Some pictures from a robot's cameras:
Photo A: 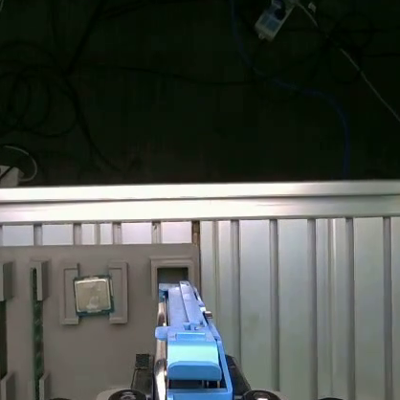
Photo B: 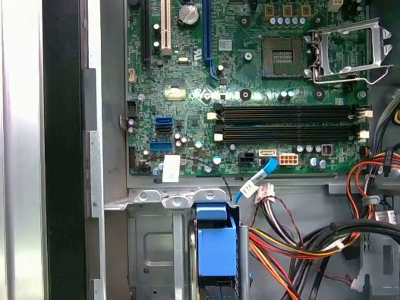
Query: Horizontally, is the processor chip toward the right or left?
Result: right
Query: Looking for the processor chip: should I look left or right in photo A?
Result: left
